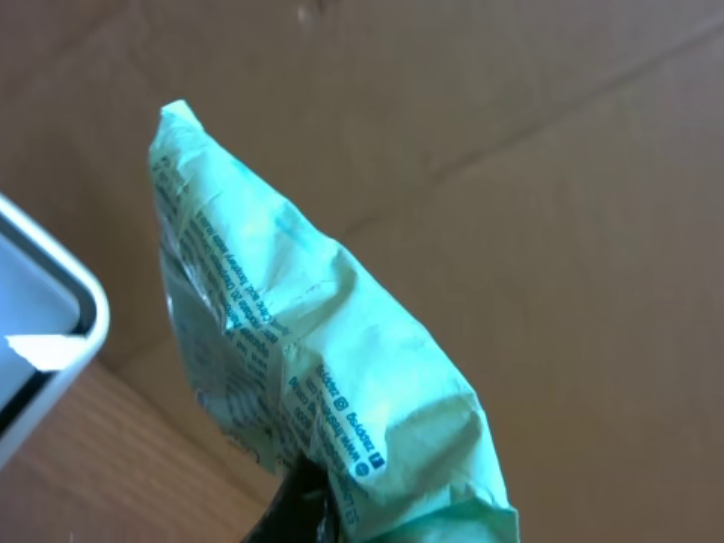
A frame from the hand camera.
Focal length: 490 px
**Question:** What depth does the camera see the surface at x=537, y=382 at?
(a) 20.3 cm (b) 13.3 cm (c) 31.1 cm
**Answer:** (c) 31.1 cm

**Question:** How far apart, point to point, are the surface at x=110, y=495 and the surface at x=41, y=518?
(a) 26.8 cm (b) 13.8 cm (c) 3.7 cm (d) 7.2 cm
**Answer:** (c) 3.7 cm

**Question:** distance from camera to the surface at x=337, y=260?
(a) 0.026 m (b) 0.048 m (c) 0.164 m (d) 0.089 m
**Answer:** (d) 0.089 m

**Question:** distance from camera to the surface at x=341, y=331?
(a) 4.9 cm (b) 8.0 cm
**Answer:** (b) 8.0 cm

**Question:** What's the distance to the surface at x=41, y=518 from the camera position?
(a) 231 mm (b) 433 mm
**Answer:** (a) 231 mm

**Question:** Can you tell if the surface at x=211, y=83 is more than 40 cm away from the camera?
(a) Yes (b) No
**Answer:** (b) No

